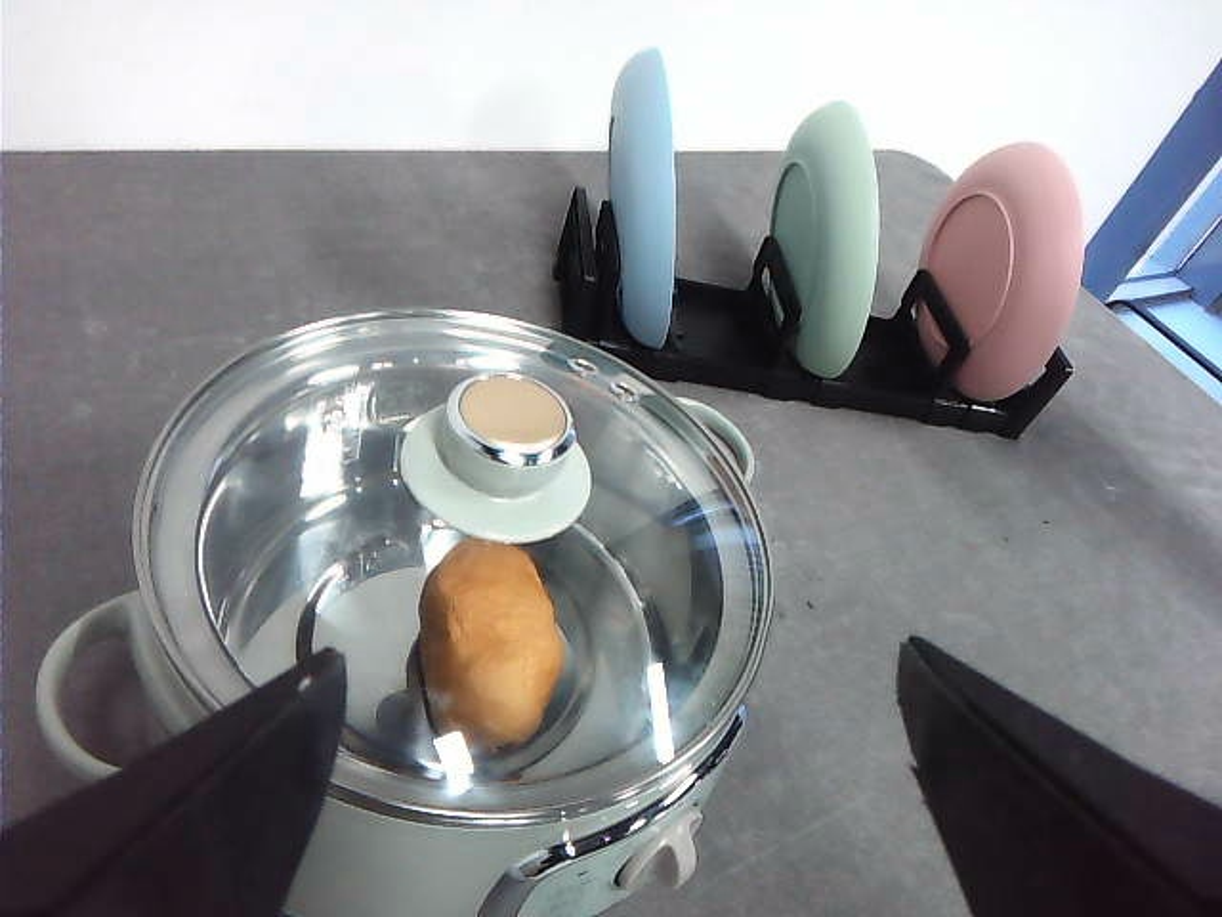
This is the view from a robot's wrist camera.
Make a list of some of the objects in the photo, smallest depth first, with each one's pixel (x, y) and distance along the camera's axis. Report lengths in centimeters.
- brown bread roll: [491, 648]; 34.9 cm
- glass pot lid: [543, 587]; 38.7 cm
- blue plate: [642, 176]; 54.3 cm
- green plate: [825, 218]; 59.1 cm
- pink plate: [1003, 245]; 65.5 cm
- black dish rack: [734, 339]; 72.6 cm

